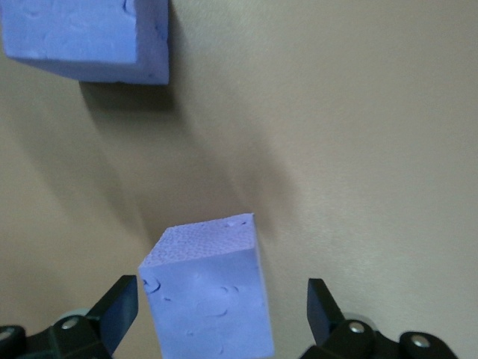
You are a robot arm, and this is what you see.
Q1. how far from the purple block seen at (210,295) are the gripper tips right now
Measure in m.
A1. 0.020 m.

